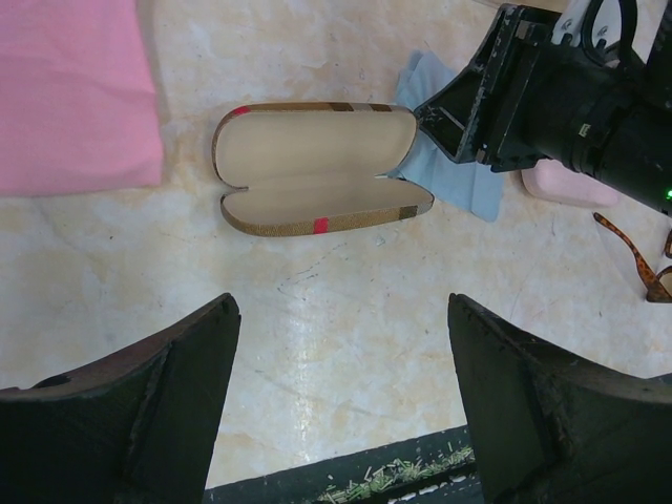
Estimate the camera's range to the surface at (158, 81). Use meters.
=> 0.274 m from the camera.
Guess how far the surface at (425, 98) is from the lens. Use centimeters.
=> That's 38.6 cm.
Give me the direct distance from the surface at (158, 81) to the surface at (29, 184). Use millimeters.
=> It comes to 106 mm.
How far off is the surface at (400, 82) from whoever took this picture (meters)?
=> 0.375 m or so.
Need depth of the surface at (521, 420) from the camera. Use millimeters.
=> 87 mm, roughly.
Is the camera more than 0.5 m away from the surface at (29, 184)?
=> Nope.
